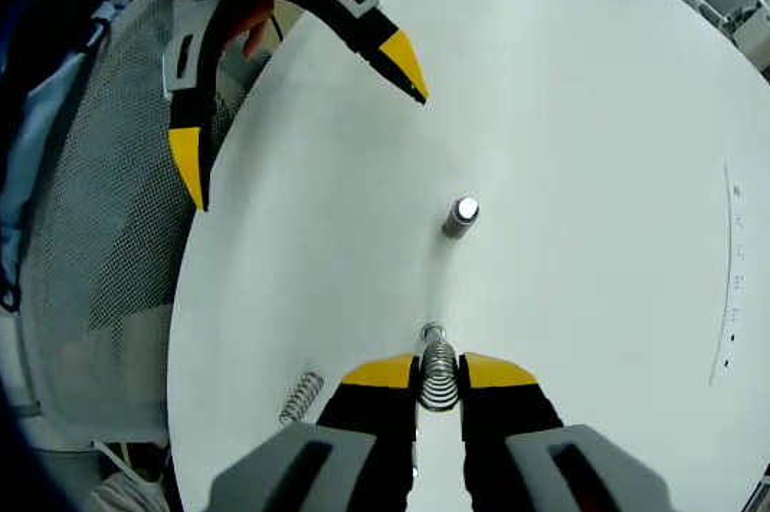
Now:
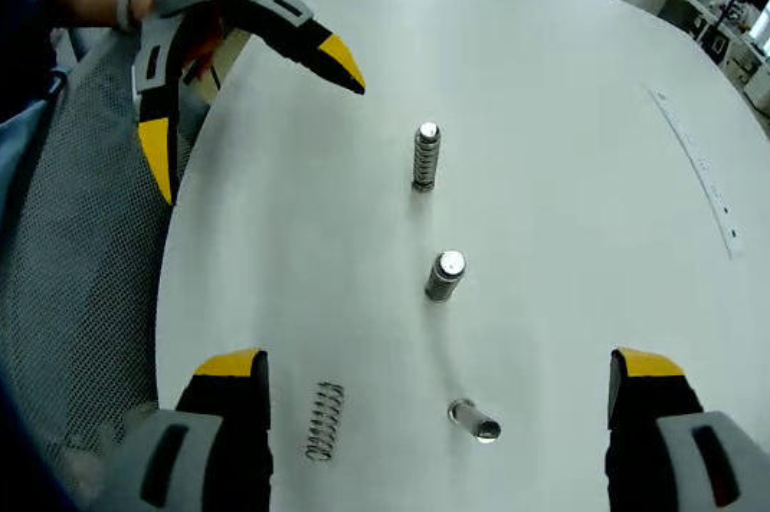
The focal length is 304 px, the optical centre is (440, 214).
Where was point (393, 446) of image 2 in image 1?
hidden
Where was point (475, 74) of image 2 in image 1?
[552, 108]
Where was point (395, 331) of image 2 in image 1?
[376, 354]
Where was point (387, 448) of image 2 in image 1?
hidden
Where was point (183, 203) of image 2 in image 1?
[221, 167]
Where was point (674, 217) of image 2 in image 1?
[674, 332]
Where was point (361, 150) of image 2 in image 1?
[402, 170]
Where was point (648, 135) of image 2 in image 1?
[697, 235]
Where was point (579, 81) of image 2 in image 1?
[658, 148]
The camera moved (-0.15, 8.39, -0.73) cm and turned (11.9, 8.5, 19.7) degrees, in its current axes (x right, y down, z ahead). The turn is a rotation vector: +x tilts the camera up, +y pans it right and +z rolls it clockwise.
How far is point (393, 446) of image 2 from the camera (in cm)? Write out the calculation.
In image 1: hidden, so can't triangulate
Depth ~ 14.3 cm
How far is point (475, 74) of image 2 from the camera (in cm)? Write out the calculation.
In image 1: (552, 108)
Lens distortion: too large to triangulate
Depth ~ 30.2 cm
